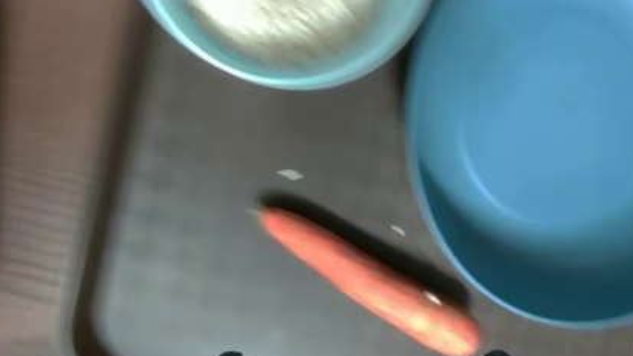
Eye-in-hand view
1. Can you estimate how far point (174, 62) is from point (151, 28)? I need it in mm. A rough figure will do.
17 mm
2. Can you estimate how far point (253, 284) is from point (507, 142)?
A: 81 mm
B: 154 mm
B
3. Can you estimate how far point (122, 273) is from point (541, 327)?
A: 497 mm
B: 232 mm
B
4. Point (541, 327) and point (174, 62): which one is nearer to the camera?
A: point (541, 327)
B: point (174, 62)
B
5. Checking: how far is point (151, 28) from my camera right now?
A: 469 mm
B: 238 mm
B
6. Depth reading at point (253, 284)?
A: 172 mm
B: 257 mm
B
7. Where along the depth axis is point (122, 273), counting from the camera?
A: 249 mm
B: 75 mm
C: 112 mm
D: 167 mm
A
